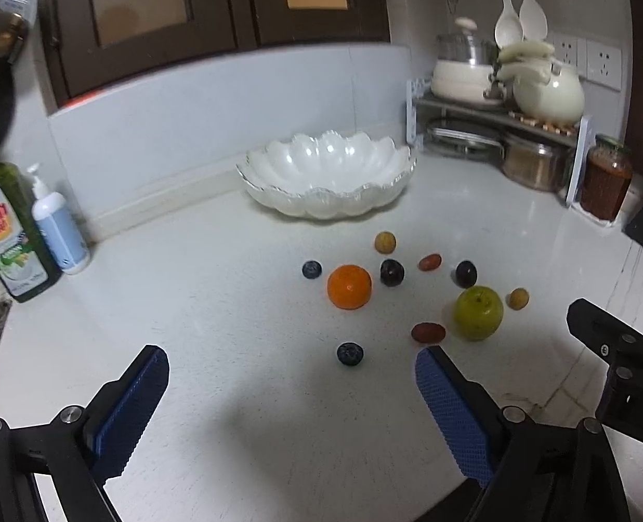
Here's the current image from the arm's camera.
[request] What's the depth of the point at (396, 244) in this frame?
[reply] 403 mm.
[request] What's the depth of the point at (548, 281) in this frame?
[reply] 330 mm.
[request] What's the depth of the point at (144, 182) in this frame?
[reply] 506 mm.
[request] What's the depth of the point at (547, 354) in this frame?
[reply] 253 mm.
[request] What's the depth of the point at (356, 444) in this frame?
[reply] 219 mm.
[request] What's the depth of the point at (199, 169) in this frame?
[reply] 551 mm.
